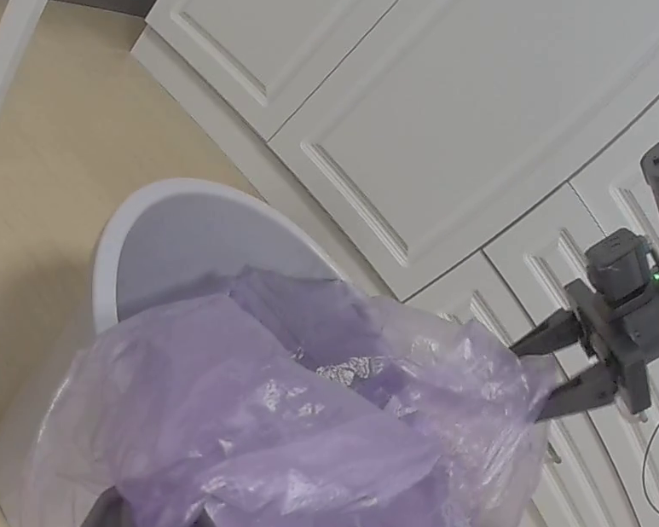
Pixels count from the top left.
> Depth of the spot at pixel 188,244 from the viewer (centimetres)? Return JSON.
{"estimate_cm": 26}
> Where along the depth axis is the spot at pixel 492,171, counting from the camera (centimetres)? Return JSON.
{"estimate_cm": 77}
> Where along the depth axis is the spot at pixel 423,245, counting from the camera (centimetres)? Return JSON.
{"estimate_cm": 84}
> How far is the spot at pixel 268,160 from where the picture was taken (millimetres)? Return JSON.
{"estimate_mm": 876}
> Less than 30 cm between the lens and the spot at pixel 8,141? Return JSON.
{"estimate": false}
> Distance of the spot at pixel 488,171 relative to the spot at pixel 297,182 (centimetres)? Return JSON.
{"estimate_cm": 34}
